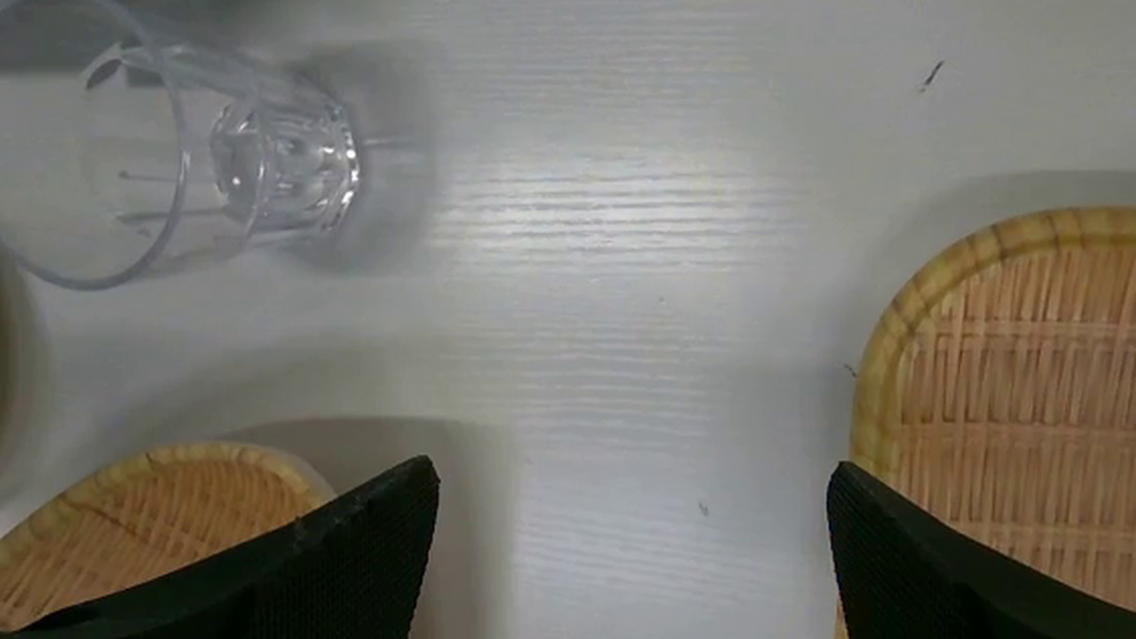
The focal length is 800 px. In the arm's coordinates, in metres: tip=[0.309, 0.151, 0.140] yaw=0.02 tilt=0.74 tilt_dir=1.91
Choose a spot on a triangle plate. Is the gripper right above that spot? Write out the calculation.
Triangle plate: at (118, 524)
Spot straight below the gripper: (749, 368)
Gap right in the image ≈ -0.260 m
Gap up in the image ≈ -0.075 m
Image right, in the arm's axes = (cos(yaw), sin(yaw)) = (cos(0.02), sin(0.02)) = (1.000, 0.020)
Image up, in the arm's axes = (-sin(yaw), cos(yaw)) = (-0.020, 1.000)
Move = gap right × image right + gap up × image up = -0.260 × (1.000, 0.020) + (-0.075) × (-0.020, 1.000) = (-0.259, -0.080) m
Goal = tip + move = (0.309, 0.151) + (-0.259, -0.080) = (0.050, 0.071) m
Length of the move = √((-0.259)² + (-0.080)²) = 0.271 m
Lined up (within 0.02 m)? 0.271 ≥ 0.02, so no
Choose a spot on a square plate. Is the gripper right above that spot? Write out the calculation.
Square plate: at (1088, 421)
Spot straight below the gripper: (749, 368)
Gap right in the image ≈ 0.103 m
Gap up in the image ≈ -0.009 m
Image right, in the arm's axes = (cos(yaw), sin(yaw)) = (cos(0.02), sin(0.02)) = (1.000, 0.020)
Image up, in the arm's axes = (-sin(yaw), cos(yaw)) = (-0.020, 1.000)
Move = gap right × image right + gap up × image up = 0.103 × (1.000, 0.020) + (-0.009) × (-0.020, 1.000) = (0.103, -0.007) m
Goal = tip + move = (0.309, 0.151) + (0.103, -0.007) = (0.412, 0.144) m
Length of the move = √(0.103² + (-0.007)²) = 0.103 m
Lined up (within 0.02 m)? 0.103 ≥ 0.02, so no
